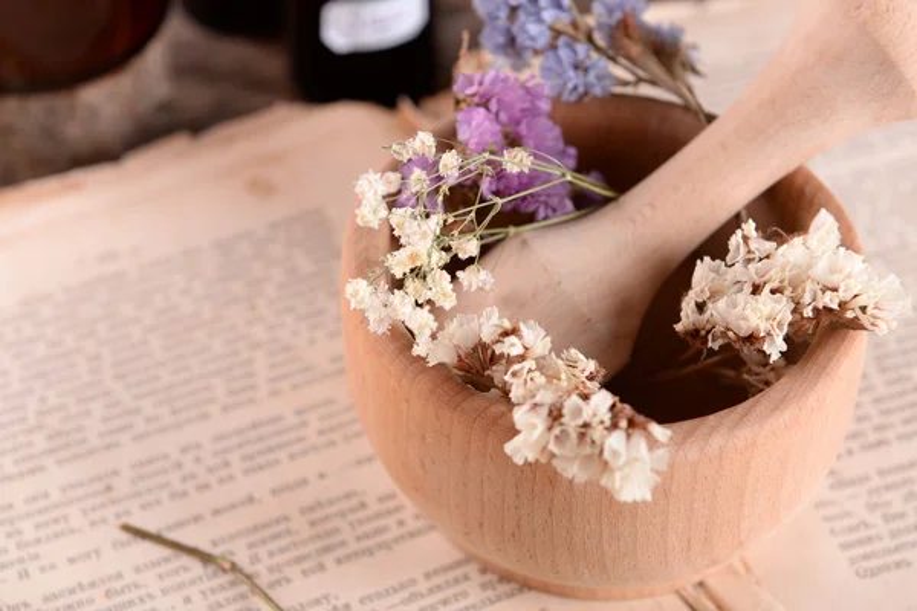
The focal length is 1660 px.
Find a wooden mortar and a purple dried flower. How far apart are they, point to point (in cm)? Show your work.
Wooden mortar: pixel (703, 449), depth: about 24.2 cm
Purple dried flower: pixel (515, 127), depth: about 28.6 cm
Offset across the image: about 5.8 cm
Depth offset = 28.6 - 24.2 = 4.4 cm
Distance = sqrt(offset across the image^2 + depth offset^2) = sqrt(5.8^2 + 4.4^2) = 7.3 cm
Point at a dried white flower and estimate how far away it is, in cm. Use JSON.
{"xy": [786, 292], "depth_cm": 25.0}
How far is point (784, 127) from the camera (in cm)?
27.4
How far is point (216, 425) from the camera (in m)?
0.326
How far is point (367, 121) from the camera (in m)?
0.390
